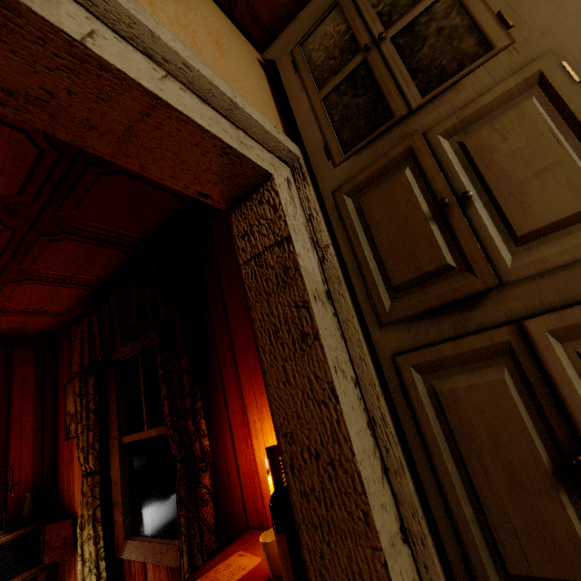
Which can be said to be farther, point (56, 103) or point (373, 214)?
point (373, 214)

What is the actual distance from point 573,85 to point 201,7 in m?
1.12

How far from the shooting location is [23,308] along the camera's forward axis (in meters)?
2.97

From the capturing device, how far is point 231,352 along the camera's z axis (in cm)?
189

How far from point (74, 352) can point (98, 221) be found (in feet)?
4.89

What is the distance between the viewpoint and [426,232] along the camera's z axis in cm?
77

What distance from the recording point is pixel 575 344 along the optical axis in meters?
0.60

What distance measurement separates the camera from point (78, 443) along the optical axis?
268 cm

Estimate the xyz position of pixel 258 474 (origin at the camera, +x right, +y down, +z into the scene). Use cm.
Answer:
(-18, 105, 166)

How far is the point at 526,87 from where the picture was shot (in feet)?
2.30

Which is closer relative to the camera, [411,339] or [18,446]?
[411,339]

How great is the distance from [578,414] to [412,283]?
41 centimetres

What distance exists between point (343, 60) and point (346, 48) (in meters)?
0.04

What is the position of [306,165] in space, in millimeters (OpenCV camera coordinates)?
(59, -464, 1080)

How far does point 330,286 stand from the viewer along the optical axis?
0.91m

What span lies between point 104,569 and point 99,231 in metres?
2.62

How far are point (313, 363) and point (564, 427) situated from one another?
530 mm

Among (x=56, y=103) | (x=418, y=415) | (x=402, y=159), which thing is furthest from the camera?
(x=402, y=159)

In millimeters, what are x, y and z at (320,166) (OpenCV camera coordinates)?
(108, -439, 1028)

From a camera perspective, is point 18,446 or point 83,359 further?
point 18,446

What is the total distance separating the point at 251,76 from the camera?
1.12m

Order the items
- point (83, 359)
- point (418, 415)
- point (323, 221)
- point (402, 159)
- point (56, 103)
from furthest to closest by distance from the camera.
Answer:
point (83, 359)
point (323, 221)
point (402, 159)
point (418, 415)
point (56, 103)

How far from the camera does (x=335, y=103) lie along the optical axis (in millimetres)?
1027
